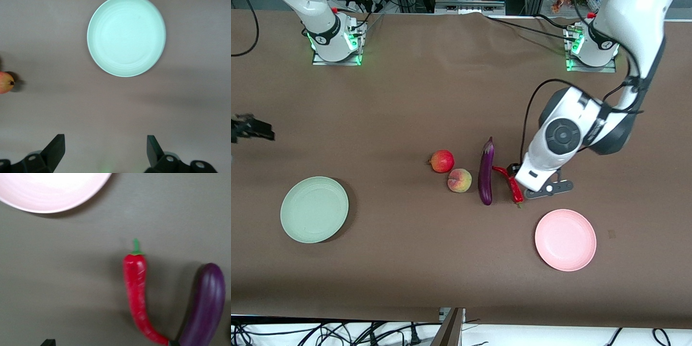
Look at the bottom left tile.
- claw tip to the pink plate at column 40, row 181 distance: 0.221 m
